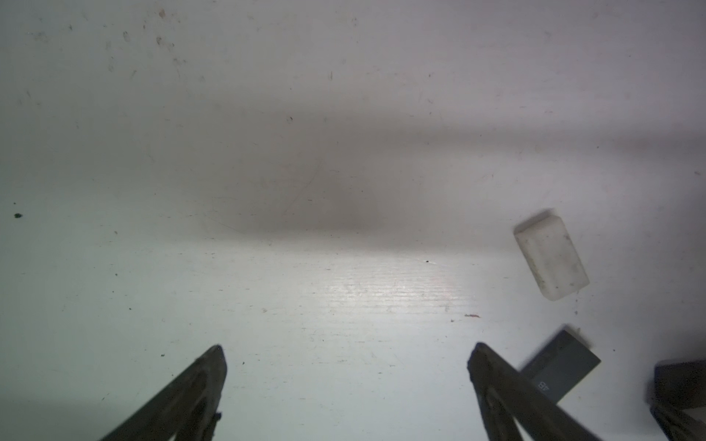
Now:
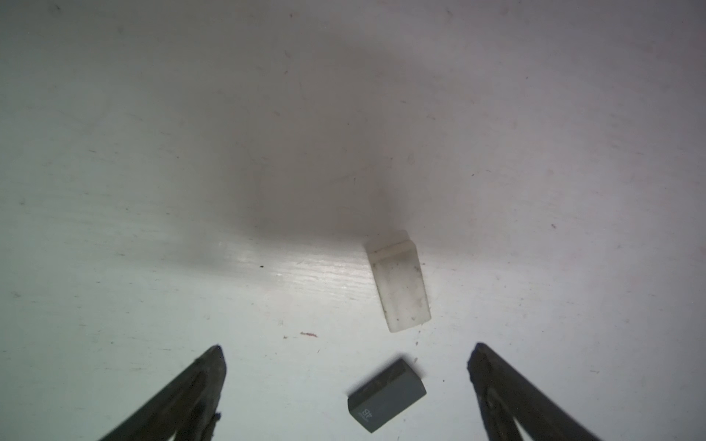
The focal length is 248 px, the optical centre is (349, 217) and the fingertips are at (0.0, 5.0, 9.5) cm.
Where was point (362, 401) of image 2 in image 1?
[534, 375]
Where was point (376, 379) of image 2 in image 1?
[543, 353]
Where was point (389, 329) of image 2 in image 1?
[548, 298]
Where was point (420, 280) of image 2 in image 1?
[572, 247]
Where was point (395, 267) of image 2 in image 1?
[546, 239]
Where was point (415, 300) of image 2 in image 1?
[570, 266]
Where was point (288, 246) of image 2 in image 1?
[444, 242]
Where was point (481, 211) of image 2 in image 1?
[615, 176]
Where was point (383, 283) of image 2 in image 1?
[536, 255]
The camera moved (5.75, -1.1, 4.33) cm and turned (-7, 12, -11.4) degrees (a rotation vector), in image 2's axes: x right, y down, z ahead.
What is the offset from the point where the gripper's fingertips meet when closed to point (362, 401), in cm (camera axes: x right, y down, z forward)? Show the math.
Match in image 1: (534, 375)
Lens distortion: small
With the camera's turn undone = (534, 375) rotated by (7, -12, 11.4) degrees = (429, 345)
Disparity in x = 429 - 362 = 67 px
Pixels from centre = 429 - 349 = 80 px
Depth = (focal length · move right - pixels from centre · move ahead) / disparity = (248 · 5.75 - 80 · 4.33) / 67 = (1426 - 346.4) / 67 = 1079.6 / 67 = 16.1 cm
Right of the camera ≈ 0.9 cm
Down from the camera ≈ 11.2 cm
From the fingertips = (right, down, depth) - fingertips = (0.9, 11.2, 16.1) - (0.0, 5.0, 9.5) = (0.9, 6.2, 6.6) cm
Between the fingers? no
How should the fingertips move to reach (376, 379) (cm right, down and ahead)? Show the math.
Match in image 1: (543, 353)
Lens distortion: small
With the camera's turn undone = (543, 353) rotated by (7, -12, 11.4) degrees = (441, 328)
Disparity in x = 441 - 376 = 65 px
Pixels from centre = 441 - 349 = 92 px
Depth = (focal length · move right - pixels from centre · move ahead) / disparity = (248 · 5.75 - 92 · 4.33) / 65 = (1426 - 398.36) / 65 = 1027.64 / 65 = 15.8 cm
Right of the camera ≈ 1.7 cm
Down from the camera ≈ 9.7 cm
From the fingertips = (right, down, depth) - fingertips = (1.7, 9.7, 15.8) - (0.0, 5.0, 9.5) = (1.7, 4.7, 6.3) cm
Between the fingers? no
